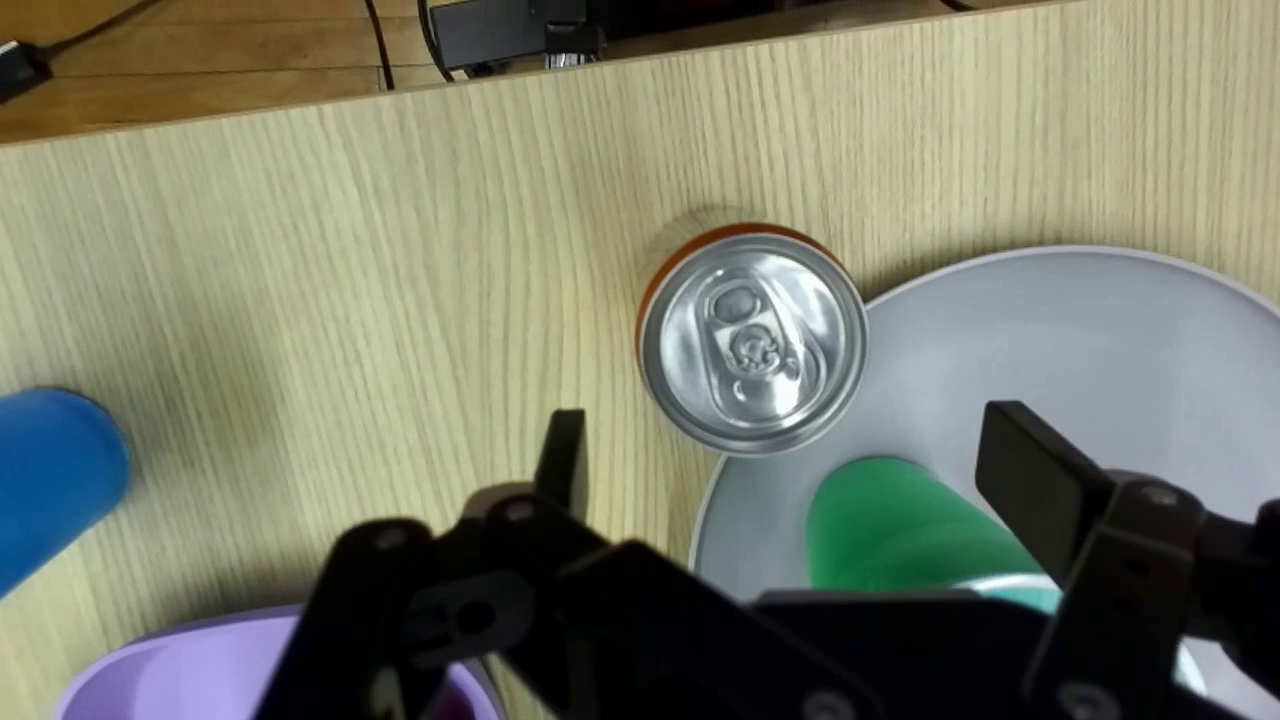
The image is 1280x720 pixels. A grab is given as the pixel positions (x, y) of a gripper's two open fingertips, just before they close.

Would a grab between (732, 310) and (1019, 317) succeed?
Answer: No

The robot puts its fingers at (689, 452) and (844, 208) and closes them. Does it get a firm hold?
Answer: Yes

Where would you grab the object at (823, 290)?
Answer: [[617, 391], [862, 246]]

